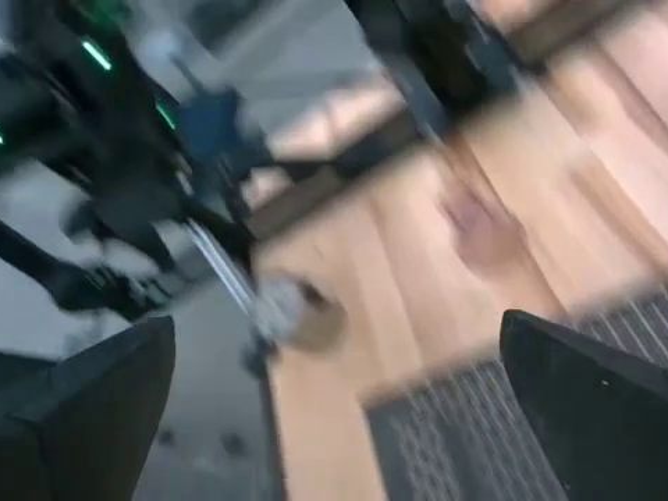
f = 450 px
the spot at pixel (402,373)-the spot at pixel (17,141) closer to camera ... the spot at pixel (17,141)
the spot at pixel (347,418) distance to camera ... 0.49 m
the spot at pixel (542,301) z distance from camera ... 0.43 m
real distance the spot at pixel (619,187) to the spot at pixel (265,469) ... 0.48 m
